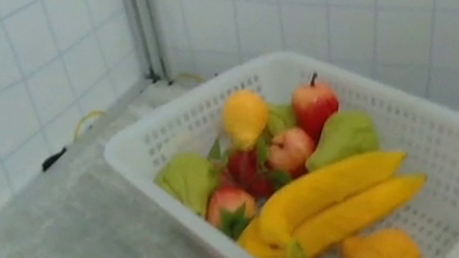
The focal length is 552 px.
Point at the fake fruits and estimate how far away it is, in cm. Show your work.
Pixel: (322, 192)
Edges: (316, 169), (337, 202)
Size in pixels = √((337 − 316)² + (202 − 169)²) = 39 px
Real size ≈ 3.8 cm
Depth = focal length × real size / size in pixels = 552 × 3.8 / 39 = 53.8 cm
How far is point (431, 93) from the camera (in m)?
0.80
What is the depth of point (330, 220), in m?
0.52
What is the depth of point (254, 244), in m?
0.47
